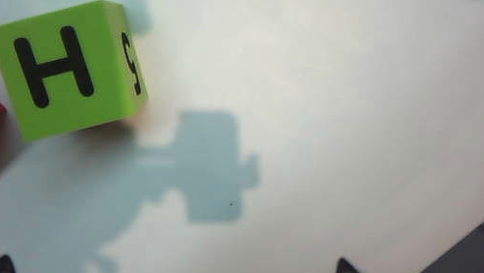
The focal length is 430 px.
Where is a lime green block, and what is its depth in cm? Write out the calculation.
Location: (68, 64)
Opposite edges: (54, 12), (84, 127)
Size in pixels = √((84 - 54)² + (127 - 12)²) = 119 px
True size ≈ 5.0 cm
Distance from the camera = focal length · true size / size in pixels = 430 · 5.0 / 119 = 18.1 cm
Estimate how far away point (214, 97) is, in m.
0.239
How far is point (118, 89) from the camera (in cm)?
18.6
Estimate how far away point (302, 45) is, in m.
0.236
